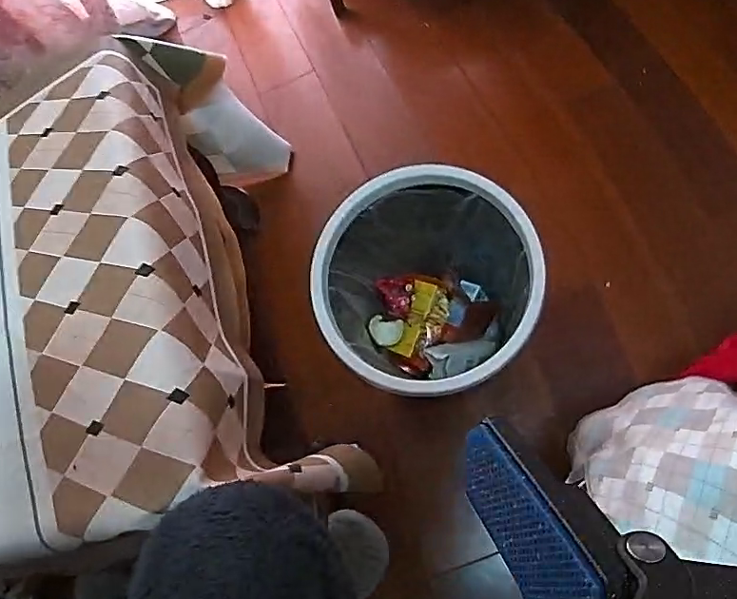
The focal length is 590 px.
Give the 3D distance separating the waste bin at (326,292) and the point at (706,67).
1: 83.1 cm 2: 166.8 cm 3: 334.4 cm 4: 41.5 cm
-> 1
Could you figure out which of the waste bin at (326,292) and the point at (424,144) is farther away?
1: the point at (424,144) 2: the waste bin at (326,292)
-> 1
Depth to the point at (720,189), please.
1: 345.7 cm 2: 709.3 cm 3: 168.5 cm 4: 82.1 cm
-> 4
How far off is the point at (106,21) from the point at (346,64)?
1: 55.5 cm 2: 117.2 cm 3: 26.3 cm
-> 1
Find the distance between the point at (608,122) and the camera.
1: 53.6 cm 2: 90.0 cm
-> 2
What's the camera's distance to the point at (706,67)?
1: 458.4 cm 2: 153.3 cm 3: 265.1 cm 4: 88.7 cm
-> 4
